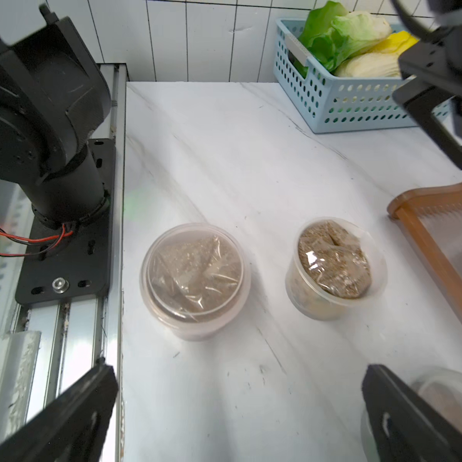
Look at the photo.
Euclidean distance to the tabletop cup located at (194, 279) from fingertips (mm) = 98
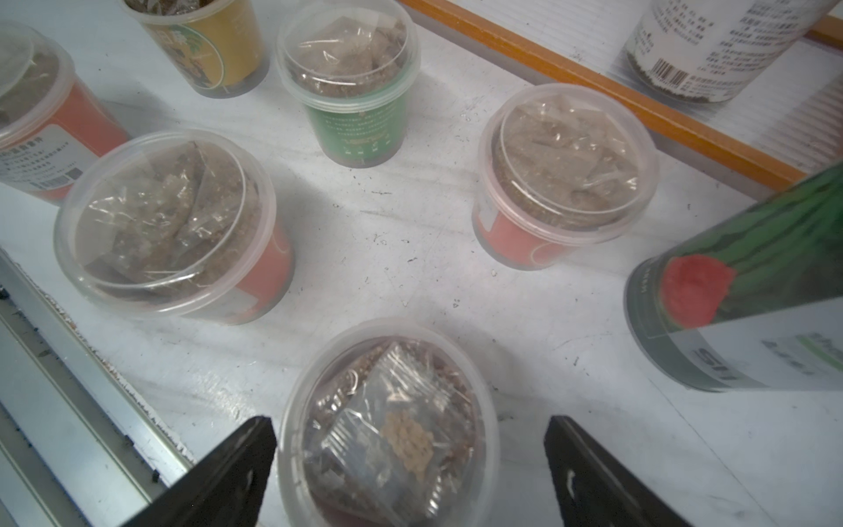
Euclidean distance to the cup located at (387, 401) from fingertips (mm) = 12
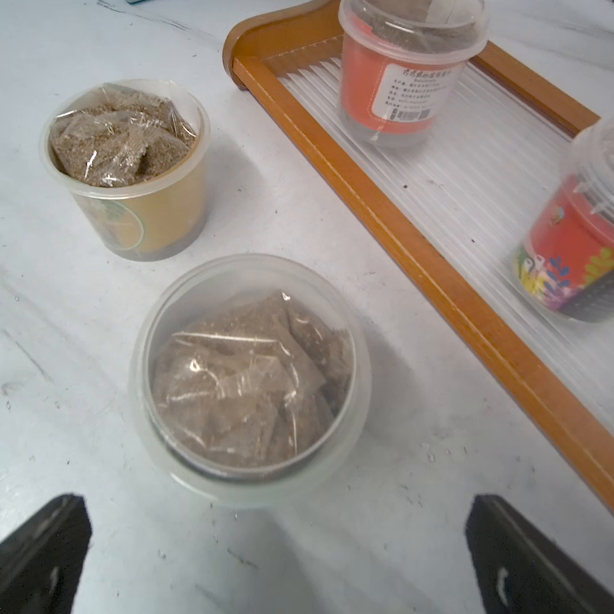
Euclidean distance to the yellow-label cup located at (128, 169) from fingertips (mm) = 150
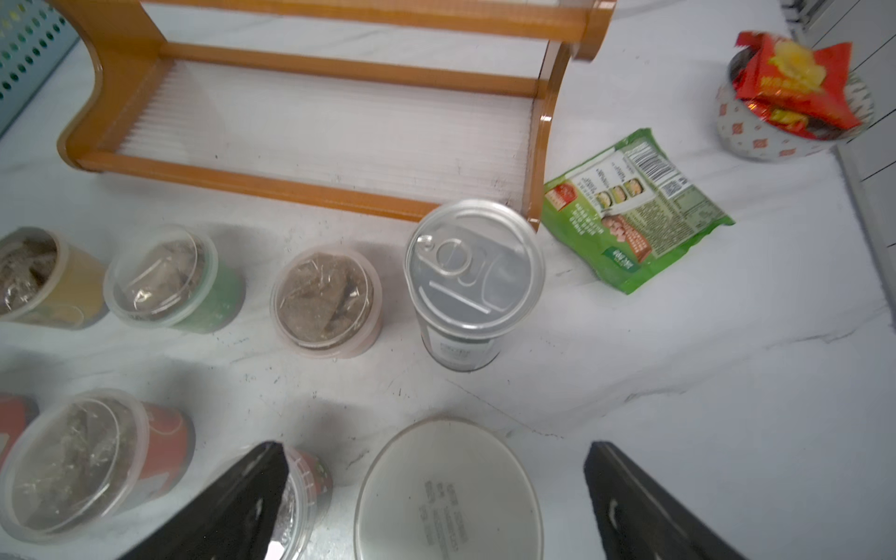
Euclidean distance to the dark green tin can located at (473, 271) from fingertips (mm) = 89
